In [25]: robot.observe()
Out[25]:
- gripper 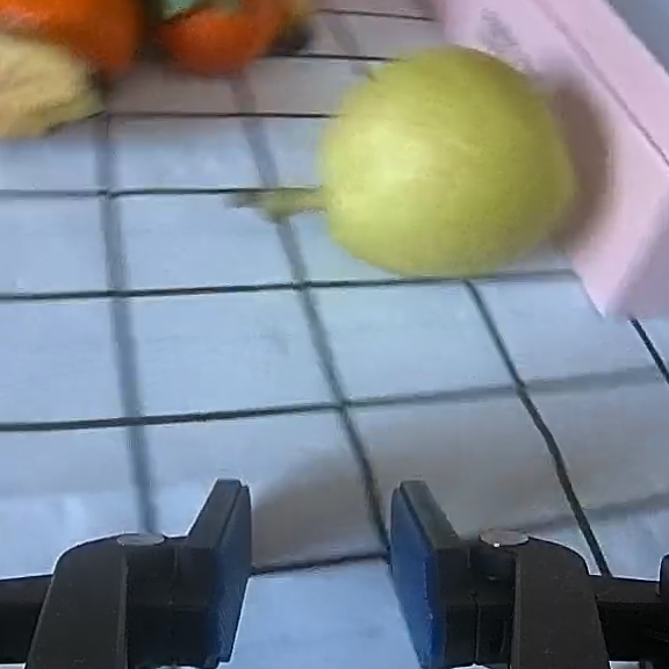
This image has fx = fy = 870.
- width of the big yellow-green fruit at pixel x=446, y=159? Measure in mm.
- ~62 mm
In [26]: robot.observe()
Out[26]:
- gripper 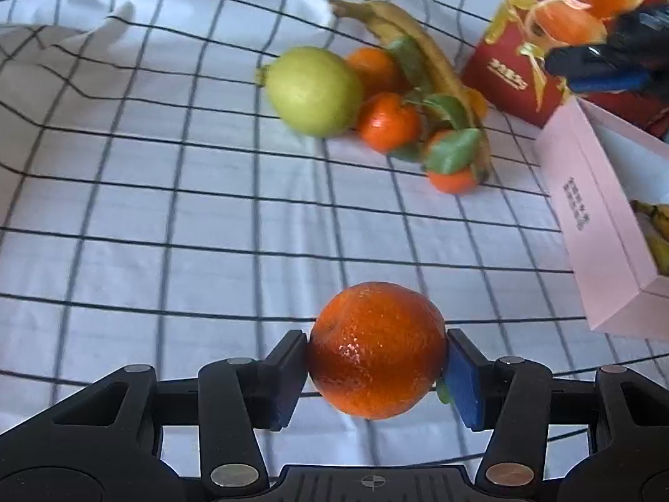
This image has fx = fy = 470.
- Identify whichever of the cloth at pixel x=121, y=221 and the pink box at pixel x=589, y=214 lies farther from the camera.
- the pink box
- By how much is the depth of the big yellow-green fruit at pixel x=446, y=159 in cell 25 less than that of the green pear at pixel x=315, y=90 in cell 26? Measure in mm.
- 84 mm
